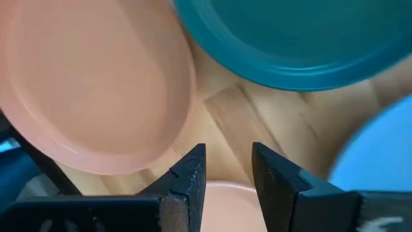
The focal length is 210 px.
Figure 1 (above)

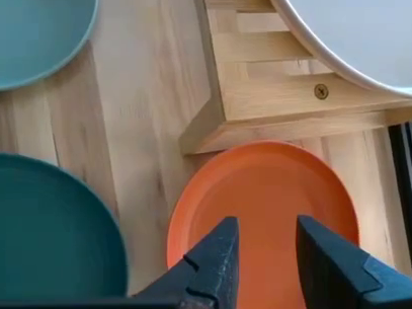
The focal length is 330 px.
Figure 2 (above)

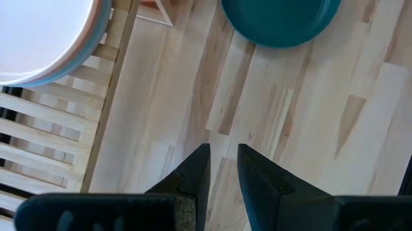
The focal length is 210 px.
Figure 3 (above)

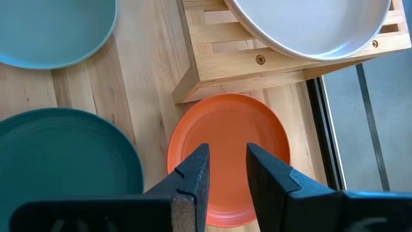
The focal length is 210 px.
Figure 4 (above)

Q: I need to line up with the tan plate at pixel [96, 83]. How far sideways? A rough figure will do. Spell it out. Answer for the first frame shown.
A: left one hundred nineteen millimetres
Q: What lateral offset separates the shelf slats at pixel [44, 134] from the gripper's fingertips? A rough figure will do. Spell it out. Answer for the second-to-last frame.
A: left one hundred eighty-eight millimetres
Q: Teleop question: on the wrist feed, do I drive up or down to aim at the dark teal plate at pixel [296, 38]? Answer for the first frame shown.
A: up
